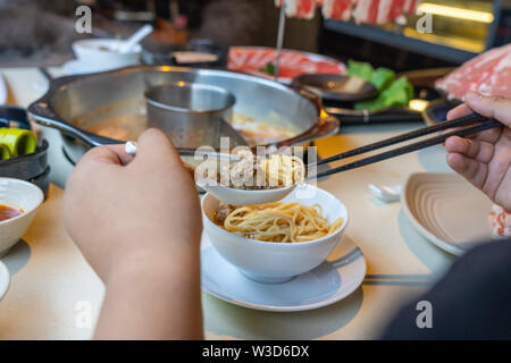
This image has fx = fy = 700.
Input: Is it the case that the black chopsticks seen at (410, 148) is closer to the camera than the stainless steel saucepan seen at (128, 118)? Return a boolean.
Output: True
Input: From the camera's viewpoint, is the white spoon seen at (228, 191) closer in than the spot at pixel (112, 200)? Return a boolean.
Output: False
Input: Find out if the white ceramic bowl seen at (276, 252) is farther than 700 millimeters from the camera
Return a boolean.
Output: False
